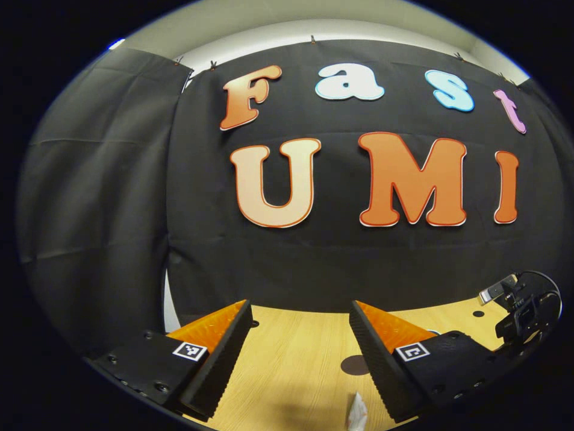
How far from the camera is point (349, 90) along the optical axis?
529 mm

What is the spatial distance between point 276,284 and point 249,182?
1.437 ft

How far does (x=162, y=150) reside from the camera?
67.4cm

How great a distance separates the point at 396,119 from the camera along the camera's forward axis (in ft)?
1.622

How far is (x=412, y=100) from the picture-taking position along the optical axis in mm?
460

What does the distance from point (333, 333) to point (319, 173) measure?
599mm

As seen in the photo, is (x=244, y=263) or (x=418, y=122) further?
(x=244, y=263)

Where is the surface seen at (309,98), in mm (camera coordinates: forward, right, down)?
(574, 73, -479)

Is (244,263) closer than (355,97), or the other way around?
(355,97)

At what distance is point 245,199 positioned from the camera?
67.5cm

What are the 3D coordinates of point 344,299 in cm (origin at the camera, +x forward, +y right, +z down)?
(62.3, 20.5, 35.2)

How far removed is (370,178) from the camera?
54.7cm

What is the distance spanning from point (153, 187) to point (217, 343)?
0.799 m

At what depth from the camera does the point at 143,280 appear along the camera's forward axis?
22.78 inches

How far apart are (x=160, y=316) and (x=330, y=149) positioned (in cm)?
103.0

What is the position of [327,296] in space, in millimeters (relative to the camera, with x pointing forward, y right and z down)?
(638, 144, 339)

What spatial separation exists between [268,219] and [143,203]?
1.722ft

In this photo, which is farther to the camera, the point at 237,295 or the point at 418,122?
the point at 237,295

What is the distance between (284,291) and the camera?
2.239 ft

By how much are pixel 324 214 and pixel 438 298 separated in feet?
1.984

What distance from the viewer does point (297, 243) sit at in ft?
2.117
